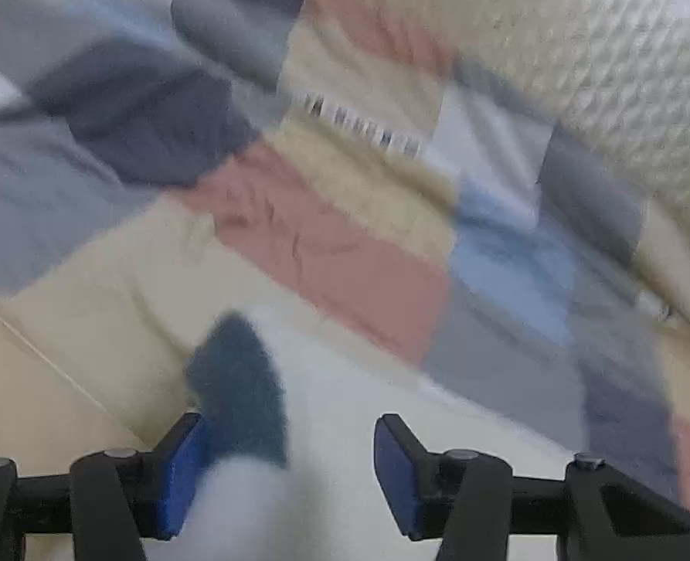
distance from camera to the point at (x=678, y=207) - 116.4cm
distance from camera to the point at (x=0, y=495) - 7.5cm
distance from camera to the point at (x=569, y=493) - 8.7cm
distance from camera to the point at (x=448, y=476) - 10.4cm
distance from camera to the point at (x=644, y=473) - 50.1cm
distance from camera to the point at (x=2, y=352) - 23.8cm
